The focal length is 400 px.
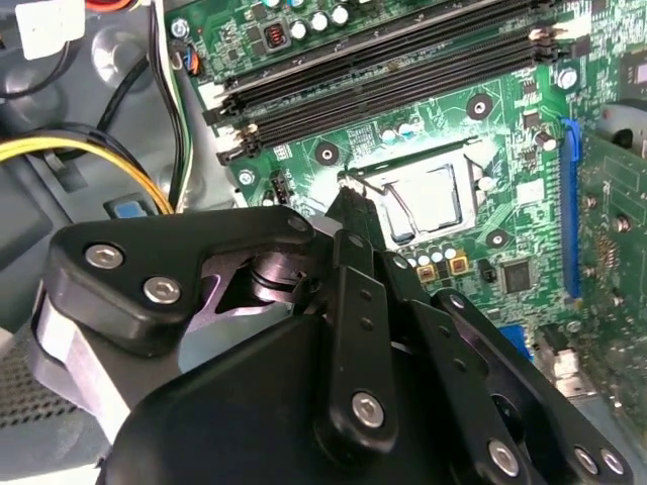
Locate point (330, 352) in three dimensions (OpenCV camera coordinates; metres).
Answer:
(0.001, 0.021, 0.074)

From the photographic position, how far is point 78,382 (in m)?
0.073

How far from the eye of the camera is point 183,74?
18.7 centimetres

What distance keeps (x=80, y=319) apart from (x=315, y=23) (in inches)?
5.55

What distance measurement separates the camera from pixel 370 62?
0.173m

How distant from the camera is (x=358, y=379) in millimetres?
69

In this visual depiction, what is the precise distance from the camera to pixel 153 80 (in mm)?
193

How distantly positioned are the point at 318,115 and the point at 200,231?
11.4 cm

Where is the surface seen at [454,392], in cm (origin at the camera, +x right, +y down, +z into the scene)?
(2.5, 2.9, 7.7)

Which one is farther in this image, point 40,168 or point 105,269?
point 40,168

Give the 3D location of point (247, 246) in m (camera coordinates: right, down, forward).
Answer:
(-0.018, 0.001, 0.098)

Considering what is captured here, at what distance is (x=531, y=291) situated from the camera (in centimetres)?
24.0

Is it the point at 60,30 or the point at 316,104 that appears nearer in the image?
the point at 60,30

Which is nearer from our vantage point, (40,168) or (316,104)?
(316,104)

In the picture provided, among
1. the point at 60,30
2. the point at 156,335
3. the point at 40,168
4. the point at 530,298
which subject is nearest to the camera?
the point at 156,335

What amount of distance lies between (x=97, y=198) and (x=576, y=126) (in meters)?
0.248

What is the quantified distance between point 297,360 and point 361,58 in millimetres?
140

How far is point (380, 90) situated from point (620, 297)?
14.3 centimetres

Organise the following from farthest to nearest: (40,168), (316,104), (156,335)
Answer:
(40,168)
(316,104)
(156,335)

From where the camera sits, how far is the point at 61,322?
0.071 meters

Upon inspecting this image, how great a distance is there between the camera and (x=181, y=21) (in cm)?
17.1

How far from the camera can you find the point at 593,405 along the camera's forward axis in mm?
221

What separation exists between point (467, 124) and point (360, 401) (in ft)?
0.534
